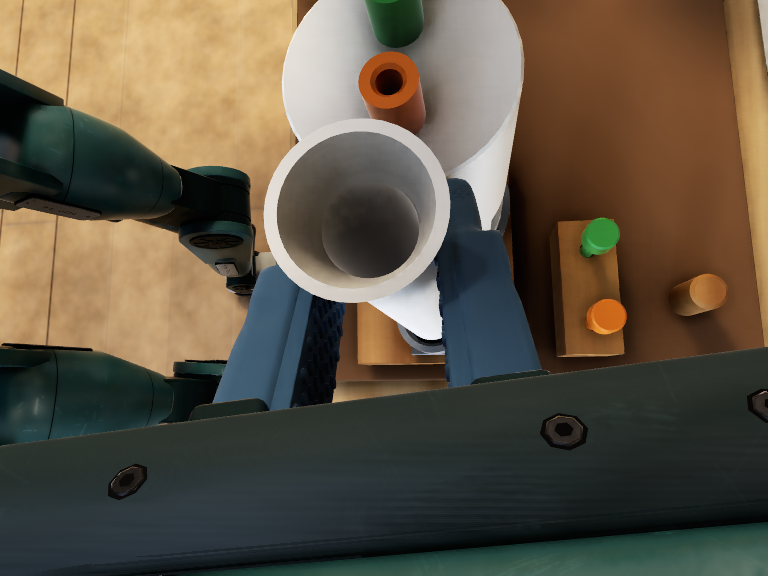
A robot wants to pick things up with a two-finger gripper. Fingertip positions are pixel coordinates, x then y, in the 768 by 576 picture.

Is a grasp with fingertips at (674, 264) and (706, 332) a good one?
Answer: Yes

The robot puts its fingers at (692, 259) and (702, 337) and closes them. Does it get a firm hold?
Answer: Yes

